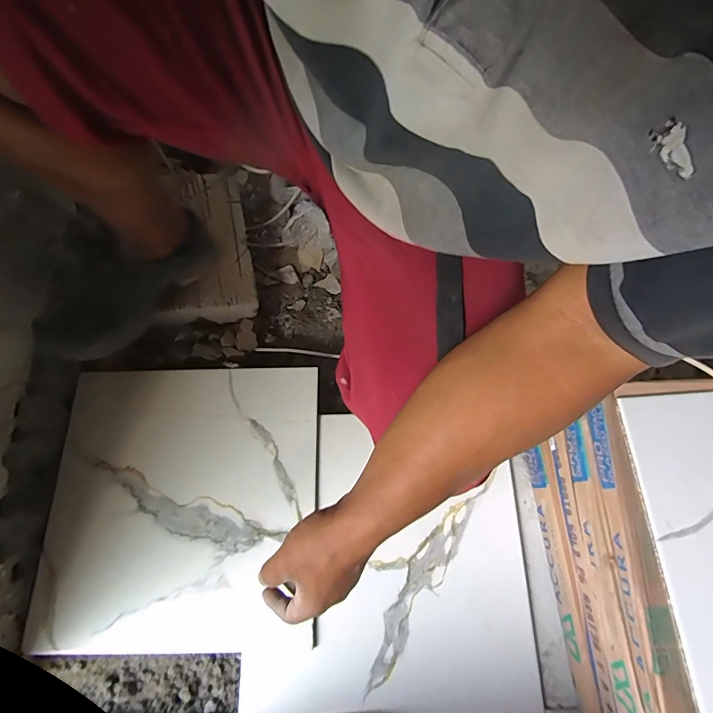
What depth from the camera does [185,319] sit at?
2.336ft

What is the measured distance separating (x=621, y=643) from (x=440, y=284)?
1.407 feet

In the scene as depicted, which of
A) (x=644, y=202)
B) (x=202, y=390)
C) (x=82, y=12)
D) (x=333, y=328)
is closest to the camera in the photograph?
(x=644, y=202)

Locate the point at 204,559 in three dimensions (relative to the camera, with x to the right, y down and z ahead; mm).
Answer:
(-222, 297, 592)

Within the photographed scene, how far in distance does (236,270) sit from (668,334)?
0.670 m

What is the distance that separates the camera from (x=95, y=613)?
56.7cm

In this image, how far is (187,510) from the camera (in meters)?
0.614

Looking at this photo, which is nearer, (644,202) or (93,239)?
(644,202)

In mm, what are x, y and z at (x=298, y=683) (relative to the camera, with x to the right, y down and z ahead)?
(-78, 440, 545)

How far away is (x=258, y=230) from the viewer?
85.8cm

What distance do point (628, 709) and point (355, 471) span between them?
0.401 metres

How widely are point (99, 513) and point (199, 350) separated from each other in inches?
11.53

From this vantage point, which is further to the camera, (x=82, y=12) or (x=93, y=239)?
(x=93, y=239)

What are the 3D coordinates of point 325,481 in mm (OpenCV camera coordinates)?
(-48, 192, 622)

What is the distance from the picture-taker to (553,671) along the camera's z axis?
21.72 inches

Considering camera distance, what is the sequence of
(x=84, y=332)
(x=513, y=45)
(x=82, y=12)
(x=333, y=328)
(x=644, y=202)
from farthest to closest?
(x=333, y=328) > (x=84, y=332) > (x=82, y=12) > (x=644, y=202) > (x=513, y=45)

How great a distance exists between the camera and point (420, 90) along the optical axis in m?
0.200

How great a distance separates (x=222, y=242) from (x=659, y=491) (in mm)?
745

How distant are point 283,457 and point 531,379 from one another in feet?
1.481

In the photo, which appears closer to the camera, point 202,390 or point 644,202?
point 644,202

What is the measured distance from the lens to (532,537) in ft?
2.016

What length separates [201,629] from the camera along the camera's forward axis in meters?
0.571

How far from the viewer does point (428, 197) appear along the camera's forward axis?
0.997ft
